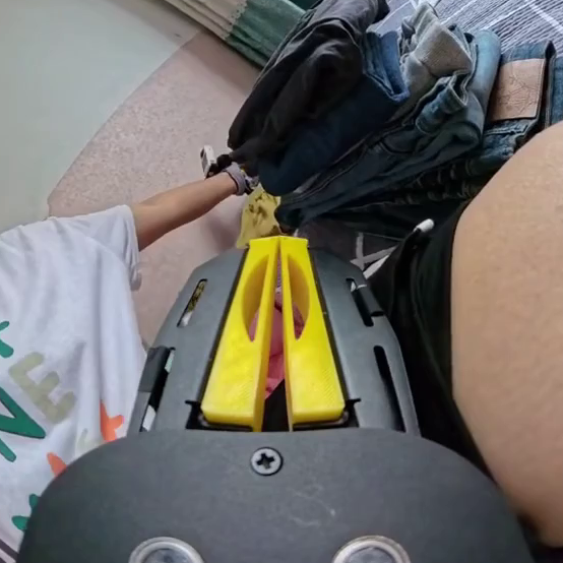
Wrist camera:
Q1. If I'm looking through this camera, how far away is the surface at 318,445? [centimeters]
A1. 5.1 cm

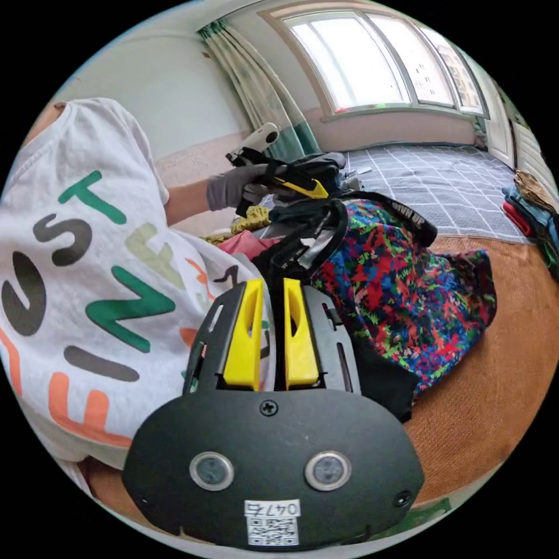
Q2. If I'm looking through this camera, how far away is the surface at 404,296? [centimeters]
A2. 23.9 cm

